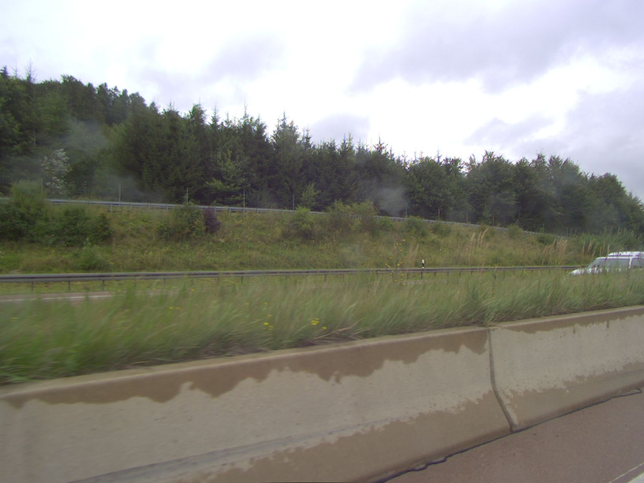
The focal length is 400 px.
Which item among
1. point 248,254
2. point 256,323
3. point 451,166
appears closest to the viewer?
point 256,323

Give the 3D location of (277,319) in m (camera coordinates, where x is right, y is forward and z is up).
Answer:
(-0.31, 2.80, -0.53)

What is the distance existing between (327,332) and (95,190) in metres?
42.3

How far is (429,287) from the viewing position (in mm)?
5313

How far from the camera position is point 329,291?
4.40m

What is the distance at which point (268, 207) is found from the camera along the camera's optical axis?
36.6 metres

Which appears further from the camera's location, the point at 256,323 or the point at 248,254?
the point at 248,254

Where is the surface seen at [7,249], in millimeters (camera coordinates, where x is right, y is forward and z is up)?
(-17095, 21049, -416)

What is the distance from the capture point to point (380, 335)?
304cm

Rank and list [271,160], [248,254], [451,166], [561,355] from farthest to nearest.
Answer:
[451,166] > [271,160] > [248,254] > [561,355]

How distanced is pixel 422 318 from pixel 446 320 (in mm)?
245

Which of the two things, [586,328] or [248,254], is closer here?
[586,328]

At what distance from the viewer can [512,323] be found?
3756mm

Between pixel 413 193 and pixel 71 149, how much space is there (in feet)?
135

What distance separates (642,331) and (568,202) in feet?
239

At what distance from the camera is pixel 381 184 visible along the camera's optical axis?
52261mm

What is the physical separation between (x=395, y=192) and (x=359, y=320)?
174 ft

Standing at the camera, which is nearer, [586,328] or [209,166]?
[586,328]

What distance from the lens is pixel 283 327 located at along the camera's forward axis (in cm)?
269

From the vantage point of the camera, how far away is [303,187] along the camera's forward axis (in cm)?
4533

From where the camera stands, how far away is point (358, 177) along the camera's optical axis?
51.8m

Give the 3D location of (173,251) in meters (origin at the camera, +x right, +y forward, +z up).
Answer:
(-9.63, 25.38, -0.65)

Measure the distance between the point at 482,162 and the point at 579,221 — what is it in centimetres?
2185
